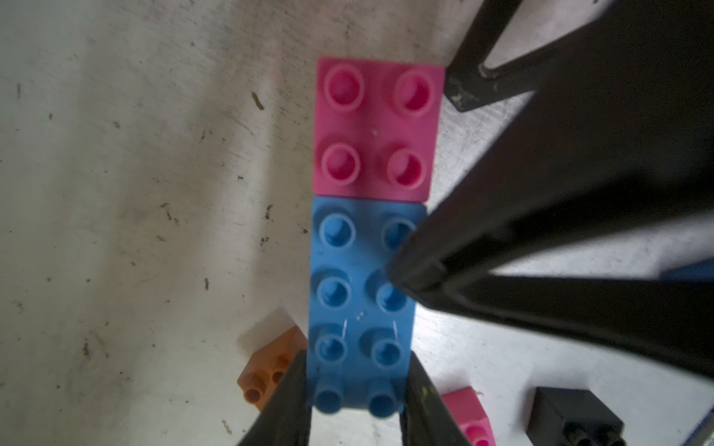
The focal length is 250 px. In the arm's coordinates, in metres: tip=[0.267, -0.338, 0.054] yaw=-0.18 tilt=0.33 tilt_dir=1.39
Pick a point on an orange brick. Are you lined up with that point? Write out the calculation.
Orange brick: pixel (269, 363)
Going straight down, the gripper lands at: (355, 363)
Offset right in the image ≈ -0.042 m
Offset up in the image ≈ -0.016 m
Image right, in the arm's axes = (cos(yaw), sin(yaw)) = (cos(-0.18), sin(-0.18)) = (0.984, -0.179)
Image up, in the arm's axes = (-sin(yaw), cos(yaw)) = (0.179, 0.984)
Move = offset right · image right + offset up · image up = -0.042 · (0.984, -0.179) + (-0.016) · (0.179, 0.984) = (-0.044, -0.008) m
Target = tip + move = (0.267, -0.338) + (-0.044, -0.008) = (0.223, -0.346) m
Length of the move = √((-0.044)² + (-0.008)²) = 0.045 m
Lined up (within 0.02 m)? 0.045 ≥ 0.02, so no
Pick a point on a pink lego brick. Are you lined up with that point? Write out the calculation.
Pink lego brick: pixel (375, 161)
Going straight down, the gripper lands at: (355, 363)
Offset right in the image ≈ 0.006 m
Offset up in the image ≈ 0.069 m
Image right, in the arm's axes = (cos(yaw), sin(yaw)) = (cos(-0.18), sin(-0.18)) = (0.984, -0.179)
Image up, in the arm's axes = (-sin(yaw), cos(yaw)) = (0.179, 0.984)
Move = offset right · image right + offset up · image up = 0.006 · (0.984, -0.179) + 0.069 · (0.179, 0.984) = (0.018, 0.067) m
Target = tip + move = (0.267, -0.338) + (0.018, 0.067) = (0.285, -0.271) m
Length of the move = √(0.018² + 0.067²) = 0.069 m
Lined up (within 0.02 m)? 0.069 ≥ 0.02, so no
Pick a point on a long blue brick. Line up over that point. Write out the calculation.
Long blue brick: pixel (360, 312)
Going straight down, the gripper lands at: (355, 363)
Offset right in the image ≈ 0.002 m
Offset up in the image ≈ 0.028 m
Image right, in the arm's axes = (cos(yaw), sin(yaw)) = (cos(-0.18), sin(-0.18)) = (0.984, -0.179)
Image up, in the arm's axes = (-sin(yaw), cos(yaw)) = (0.179, 0.984)
Move = offset right · image right + offset up · image up = 0.002 · (0.984, -0.179) + 0.028 · (0.179, 0.984) = (0.007, 0.027) m
Target = tip + move = (0.267, -0.338) + (0.007, 0.027) = (0.274, -0.311) m
Length of the move = √(0.007² + 0.027²) = 0.028 m
Lined up already (within 0.02 m)? 0.028 ≥ 0.02, so no
